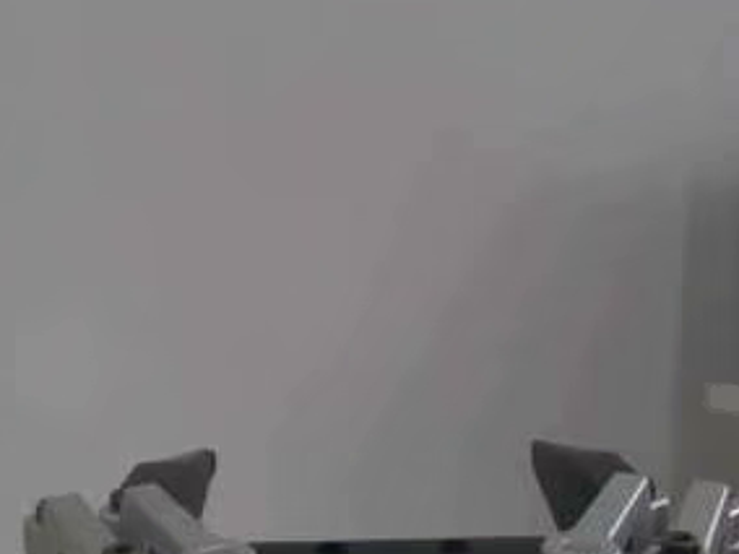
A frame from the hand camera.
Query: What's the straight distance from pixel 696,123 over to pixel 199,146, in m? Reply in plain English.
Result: Pixel 696,123 and pixel 199,146 sit about 0.395m from each other.
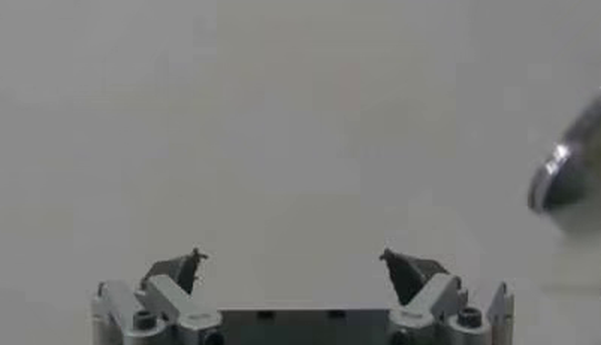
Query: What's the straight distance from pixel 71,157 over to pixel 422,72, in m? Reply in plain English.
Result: Pixel 71,157 and pixel 422,72 sit about 0.445m from each other.
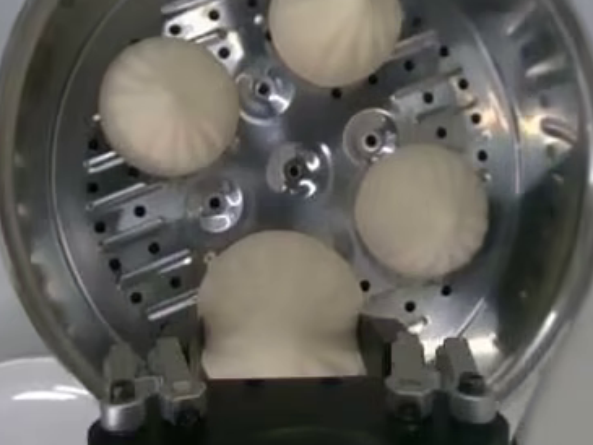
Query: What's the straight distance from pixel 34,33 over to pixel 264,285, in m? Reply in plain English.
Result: Pixel 34,33 and pixel 264,285 sit about 0.156m from each other.
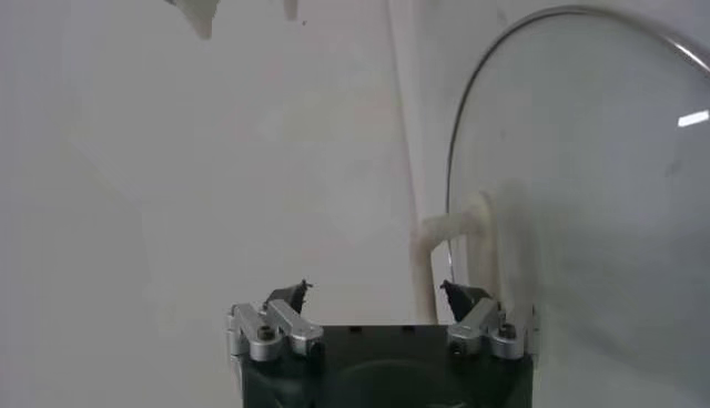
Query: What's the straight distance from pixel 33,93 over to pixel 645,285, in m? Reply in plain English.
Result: Pixel 33,93 and pixel 645,285 sit about 0.623m from each other.
